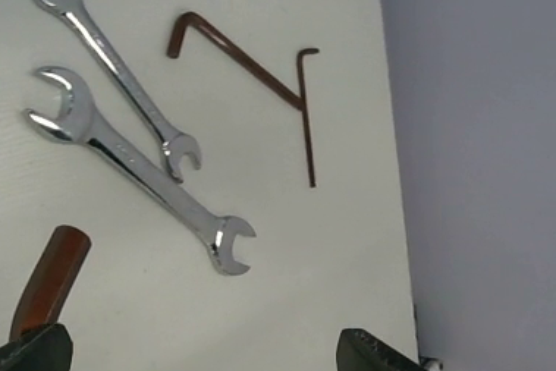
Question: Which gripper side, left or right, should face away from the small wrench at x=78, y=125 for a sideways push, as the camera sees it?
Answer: right

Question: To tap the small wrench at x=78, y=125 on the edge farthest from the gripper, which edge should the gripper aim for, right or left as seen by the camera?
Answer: left

